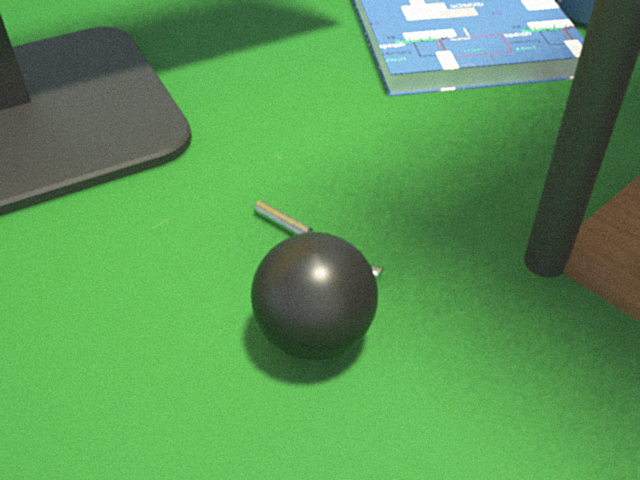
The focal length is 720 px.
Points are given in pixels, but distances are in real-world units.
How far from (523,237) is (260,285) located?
0.519 feet

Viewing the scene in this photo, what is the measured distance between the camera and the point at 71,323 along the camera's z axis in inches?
13.68

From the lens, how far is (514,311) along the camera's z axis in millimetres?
350

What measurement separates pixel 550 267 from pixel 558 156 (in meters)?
0.066

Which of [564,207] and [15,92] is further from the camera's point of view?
[15,92]

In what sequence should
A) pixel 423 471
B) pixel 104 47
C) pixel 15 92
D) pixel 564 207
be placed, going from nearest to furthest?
pixel 423 471 → pixel 564 207 → pixel 15 92 → pixel 104 47

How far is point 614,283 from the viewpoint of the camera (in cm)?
35.1

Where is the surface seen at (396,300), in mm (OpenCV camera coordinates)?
(38, 30, 356)

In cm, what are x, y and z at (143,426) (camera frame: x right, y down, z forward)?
(-7.5, 8.0, 30.7)

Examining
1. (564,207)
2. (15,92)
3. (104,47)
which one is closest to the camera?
(564,207)

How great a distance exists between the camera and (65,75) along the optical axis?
19.11 inches

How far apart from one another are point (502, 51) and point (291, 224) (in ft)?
0.689

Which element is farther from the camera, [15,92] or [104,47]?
[104,47]

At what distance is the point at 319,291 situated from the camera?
0.293 metres

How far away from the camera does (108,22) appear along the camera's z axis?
0.557 m

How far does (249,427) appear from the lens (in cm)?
30.7

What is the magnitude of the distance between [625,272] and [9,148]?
0.351m

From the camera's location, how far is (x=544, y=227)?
0.346 meters

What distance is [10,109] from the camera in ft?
1.502

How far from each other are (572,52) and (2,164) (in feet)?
1.215

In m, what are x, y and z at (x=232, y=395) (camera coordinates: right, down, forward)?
(-0.039, 0.069, 0.318)

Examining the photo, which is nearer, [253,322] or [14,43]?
[253,322]

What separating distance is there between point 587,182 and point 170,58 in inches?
12.54
